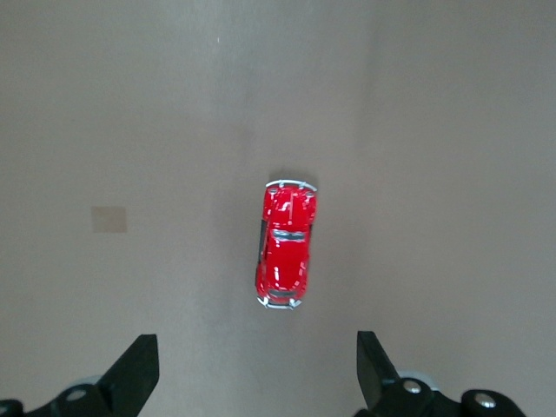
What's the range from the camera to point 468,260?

Approx. 12.6 in

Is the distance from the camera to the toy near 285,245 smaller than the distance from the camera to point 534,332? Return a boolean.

True

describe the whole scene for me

A small red toy car with silver bumpers sits on a plain grey-beige surface, seen from above. There's a faint tan square mark on the surface to its left. Two black gripper fingers reach in from the bottom corners.

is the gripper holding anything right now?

No, the gripper fingers are open and empty.

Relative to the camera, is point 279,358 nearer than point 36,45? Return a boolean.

False

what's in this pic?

A top-down view of a red toy car on a plain greyish surface, with black gripper fingers at the bottom edge.

